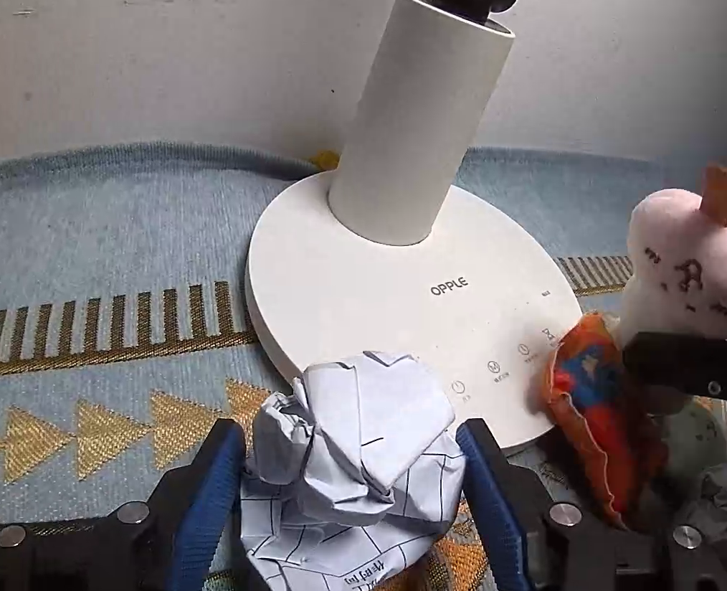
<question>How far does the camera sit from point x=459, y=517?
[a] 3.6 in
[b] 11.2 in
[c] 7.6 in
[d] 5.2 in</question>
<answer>d</answer>
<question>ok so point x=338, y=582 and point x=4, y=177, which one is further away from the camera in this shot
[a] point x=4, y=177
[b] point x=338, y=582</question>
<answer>a</answer>
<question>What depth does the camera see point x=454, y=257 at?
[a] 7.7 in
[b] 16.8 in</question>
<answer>a</answer>
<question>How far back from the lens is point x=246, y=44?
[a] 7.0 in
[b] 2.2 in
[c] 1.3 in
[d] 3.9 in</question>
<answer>a</answer>
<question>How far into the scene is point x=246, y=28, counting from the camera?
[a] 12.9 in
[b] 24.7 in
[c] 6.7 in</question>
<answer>c</answer>
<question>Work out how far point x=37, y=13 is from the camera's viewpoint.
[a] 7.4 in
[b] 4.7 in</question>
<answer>b</answer>
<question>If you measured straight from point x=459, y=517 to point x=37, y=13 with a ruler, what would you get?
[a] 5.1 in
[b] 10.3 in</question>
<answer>b</answer>
